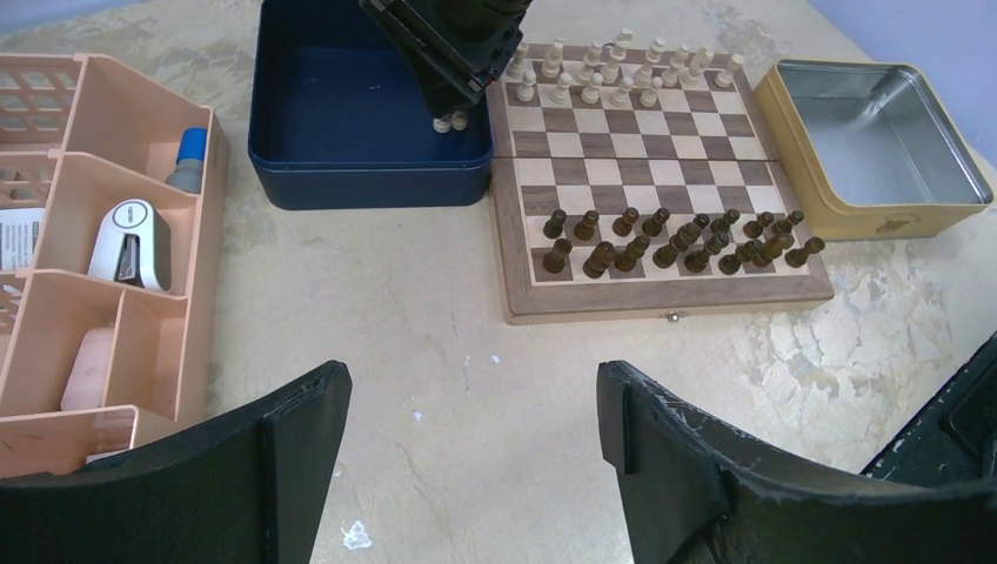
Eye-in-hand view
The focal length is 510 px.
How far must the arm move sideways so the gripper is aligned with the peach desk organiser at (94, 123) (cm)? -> 26.6 centimeters to the left
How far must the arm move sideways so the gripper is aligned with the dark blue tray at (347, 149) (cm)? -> 13.1 centimeters to the left
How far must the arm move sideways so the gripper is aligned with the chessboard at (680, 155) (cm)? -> 17.1 centimeters to the right
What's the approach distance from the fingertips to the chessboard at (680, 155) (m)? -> around 0.326 meters
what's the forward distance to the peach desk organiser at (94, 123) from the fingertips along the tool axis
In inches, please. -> around 8.8 inches
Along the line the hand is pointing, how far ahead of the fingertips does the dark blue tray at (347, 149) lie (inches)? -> around 12.0 inches
